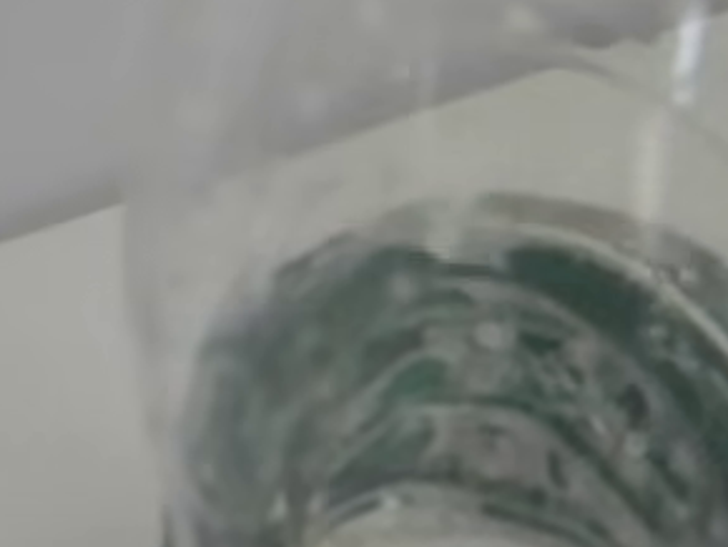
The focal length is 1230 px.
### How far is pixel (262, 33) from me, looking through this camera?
about 14.4 in

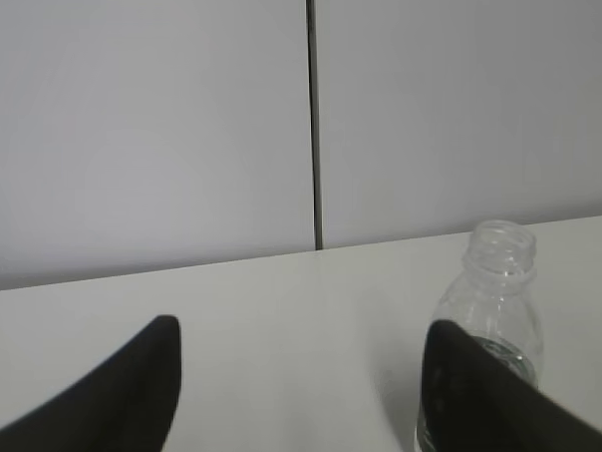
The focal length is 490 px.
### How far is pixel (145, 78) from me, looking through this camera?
about 17.4 in

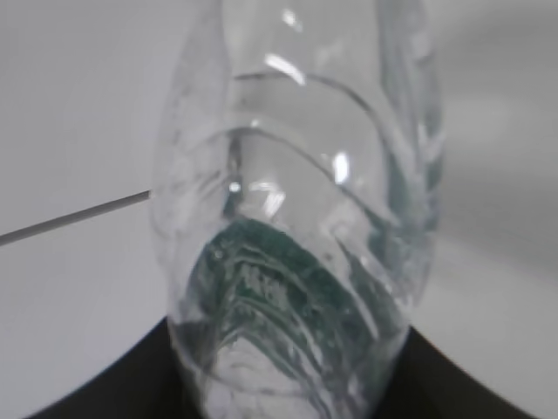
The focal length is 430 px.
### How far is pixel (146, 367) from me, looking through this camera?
about 3.1 in

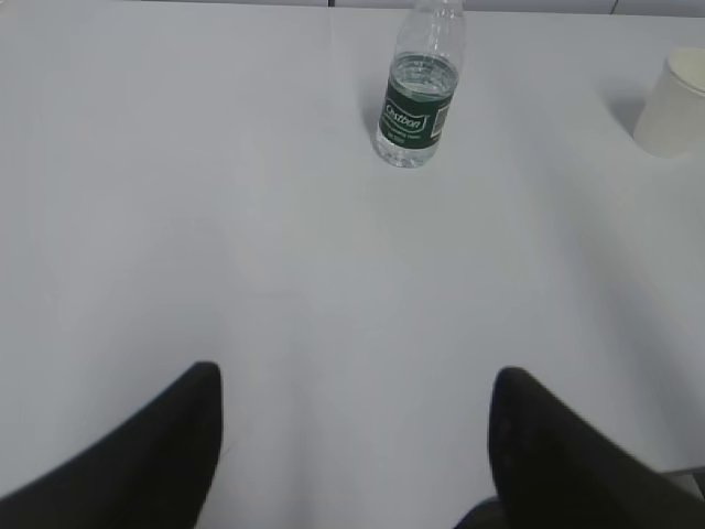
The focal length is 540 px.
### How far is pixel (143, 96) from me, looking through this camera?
about 20.8 in

